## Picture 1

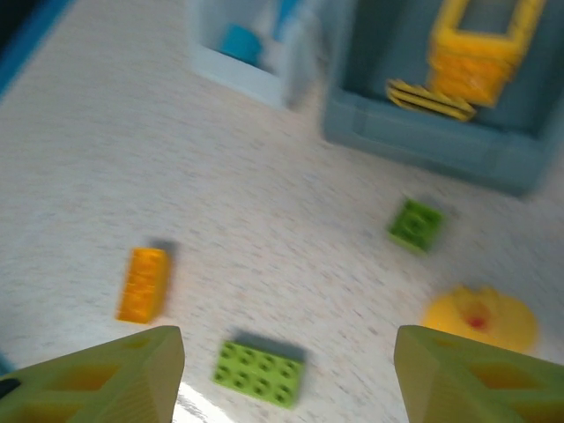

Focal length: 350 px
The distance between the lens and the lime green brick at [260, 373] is 0.248 m.
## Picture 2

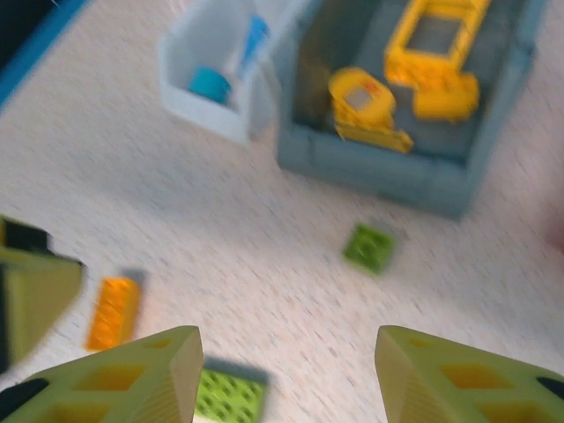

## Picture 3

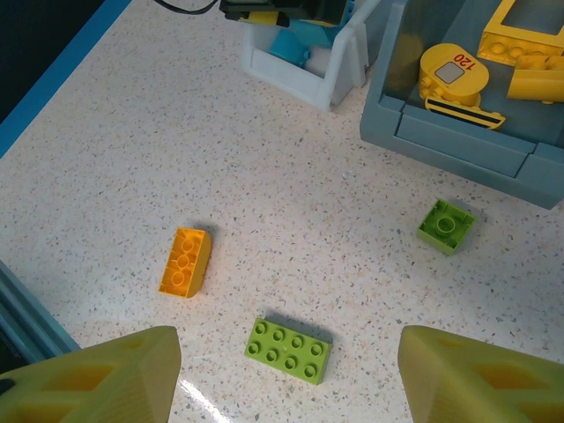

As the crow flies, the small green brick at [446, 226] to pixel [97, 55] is 0.533 m.
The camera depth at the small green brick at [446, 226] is 0.273 m.
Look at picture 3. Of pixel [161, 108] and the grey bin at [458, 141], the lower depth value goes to the grey bin at [458, 141].
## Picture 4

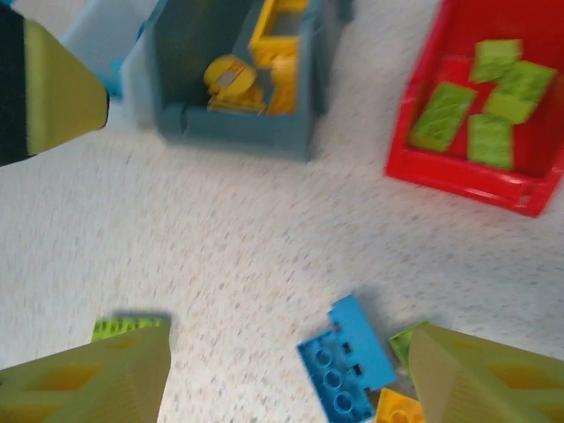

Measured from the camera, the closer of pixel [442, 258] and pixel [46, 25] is pixel [442, 258].
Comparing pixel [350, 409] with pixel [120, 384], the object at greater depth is pixel [350, 409].
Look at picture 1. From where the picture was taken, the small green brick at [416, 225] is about 0.251 m away.
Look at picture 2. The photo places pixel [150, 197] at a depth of 0.365 m.
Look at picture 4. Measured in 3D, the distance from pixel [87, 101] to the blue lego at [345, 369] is 0.227 m.
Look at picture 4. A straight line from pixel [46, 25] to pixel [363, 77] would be 0.522 m long.
